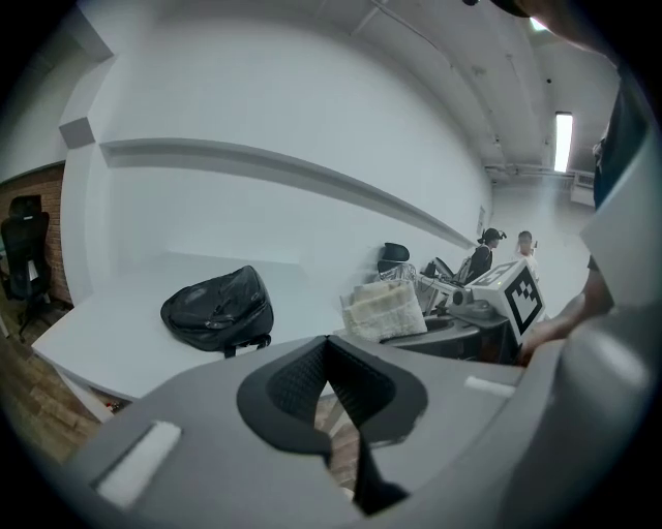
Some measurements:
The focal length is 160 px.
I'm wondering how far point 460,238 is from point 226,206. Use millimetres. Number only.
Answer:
3218
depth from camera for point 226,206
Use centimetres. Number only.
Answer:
90.7
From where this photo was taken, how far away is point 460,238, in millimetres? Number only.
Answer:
2201
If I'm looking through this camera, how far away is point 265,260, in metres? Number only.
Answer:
1.132
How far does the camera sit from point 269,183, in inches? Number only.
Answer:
38.5
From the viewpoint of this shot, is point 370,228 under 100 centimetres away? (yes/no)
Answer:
no
